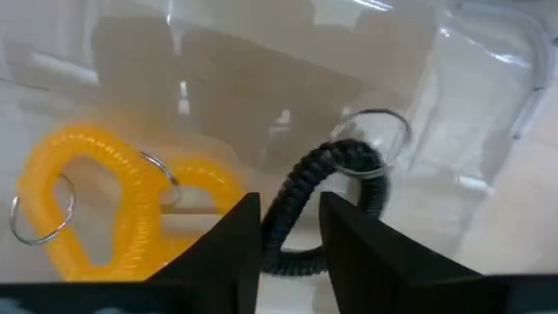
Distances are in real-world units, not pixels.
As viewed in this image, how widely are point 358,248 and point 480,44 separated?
8.4 cm

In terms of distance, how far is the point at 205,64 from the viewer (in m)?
0.108

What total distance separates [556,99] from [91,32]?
0.160 metres

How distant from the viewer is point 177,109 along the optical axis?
0.377 feet

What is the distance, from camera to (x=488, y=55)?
115 mm

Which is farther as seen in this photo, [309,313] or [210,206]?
[309,313]

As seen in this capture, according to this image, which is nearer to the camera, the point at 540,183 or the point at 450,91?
the point at 450,91

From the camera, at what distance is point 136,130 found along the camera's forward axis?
11.7 centimetres

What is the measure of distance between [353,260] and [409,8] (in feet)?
0.257

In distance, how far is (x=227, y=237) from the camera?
0.074m

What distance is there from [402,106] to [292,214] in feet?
0.178

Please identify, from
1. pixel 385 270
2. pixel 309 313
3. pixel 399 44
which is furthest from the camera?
pixel 309 313

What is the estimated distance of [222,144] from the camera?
12.3 centimetres

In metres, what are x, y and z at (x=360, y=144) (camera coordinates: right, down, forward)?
(0.029, -0.005, 0.123)

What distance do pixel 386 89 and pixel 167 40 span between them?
0.074 m

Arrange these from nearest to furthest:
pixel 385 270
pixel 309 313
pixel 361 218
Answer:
pixel 385 270 < pixel 361 218 < pixel 309 313

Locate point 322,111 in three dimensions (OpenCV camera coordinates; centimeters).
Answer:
(1.5, -1.6, 12.0)

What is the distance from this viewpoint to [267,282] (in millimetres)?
160

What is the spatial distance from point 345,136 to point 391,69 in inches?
1.09

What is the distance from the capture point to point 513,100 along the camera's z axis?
0.124 m

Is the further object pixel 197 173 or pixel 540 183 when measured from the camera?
pixel 540 183

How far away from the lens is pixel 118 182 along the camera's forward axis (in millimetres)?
127

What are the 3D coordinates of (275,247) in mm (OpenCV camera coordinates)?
(-1, 32, 120)
